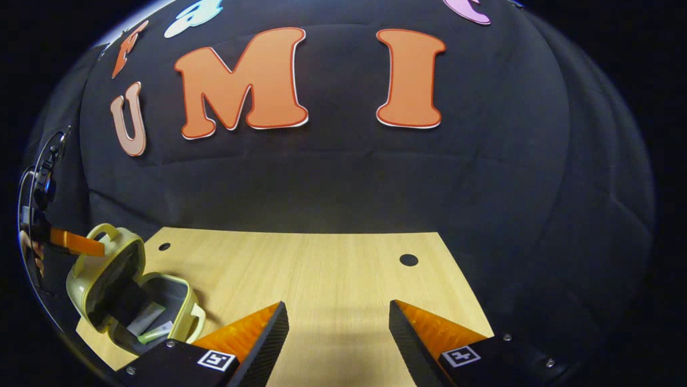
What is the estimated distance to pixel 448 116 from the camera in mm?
464

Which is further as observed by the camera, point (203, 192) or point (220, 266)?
point (203, 192)

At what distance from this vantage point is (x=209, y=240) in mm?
611

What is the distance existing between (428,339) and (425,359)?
18mm

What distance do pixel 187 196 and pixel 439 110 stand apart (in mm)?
793

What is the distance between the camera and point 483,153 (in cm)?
51.3

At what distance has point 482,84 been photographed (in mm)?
404

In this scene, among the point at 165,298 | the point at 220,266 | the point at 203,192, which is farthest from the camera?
the point at 203,192

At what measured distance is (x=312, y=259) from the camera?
0.55m

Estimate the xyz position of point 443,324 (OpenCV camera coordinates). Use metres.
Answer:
(0.062, 0.086, 0.097)

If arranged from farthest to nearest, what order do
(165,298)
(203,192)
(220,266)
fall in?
1. (203,192)
2. (220,266)
3. (165,298)

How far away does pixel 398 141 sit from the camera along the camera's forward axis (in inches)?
19.98

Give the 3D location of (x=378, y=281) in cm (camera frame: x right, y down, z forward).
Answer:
(8.7, 23.4, 46.8)

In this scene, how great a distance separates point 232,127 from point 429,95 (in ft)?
1.59

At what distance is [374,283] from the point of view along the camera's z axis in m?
0.46

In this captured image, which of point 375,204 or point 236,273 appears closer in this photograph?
point 236,273

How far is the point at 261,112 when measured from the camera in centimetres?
45.3

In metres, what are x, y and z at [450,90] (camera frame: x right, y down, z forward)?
(0.262, -0.291, 0.426)

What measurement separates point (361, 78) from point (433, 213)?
1.573 ft

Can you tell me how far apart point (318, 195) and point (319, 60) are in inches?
15.59

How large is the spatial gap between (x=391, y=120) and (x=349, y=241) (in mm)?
404

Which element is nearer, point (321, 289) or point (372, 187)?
point (321, 289)

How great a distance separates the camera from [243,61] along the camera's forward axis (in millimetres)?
372
